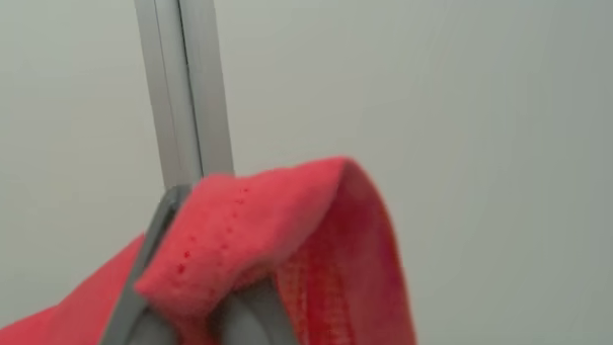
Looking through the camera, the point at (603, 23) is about 16.2 inches away.
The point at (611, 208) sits 17.7 inches from the camera.
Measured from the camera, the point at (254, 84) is 17.1 inches away.
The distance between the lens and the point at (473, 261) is 18.4 inches.
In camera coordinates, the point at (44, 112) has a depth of 17.7 inches.
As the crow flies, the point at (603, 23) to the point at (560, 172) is 4.6 inches.
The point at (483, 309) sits 18.9 inches from the camera.
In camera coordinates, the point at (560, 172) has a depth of 17.5 inches.
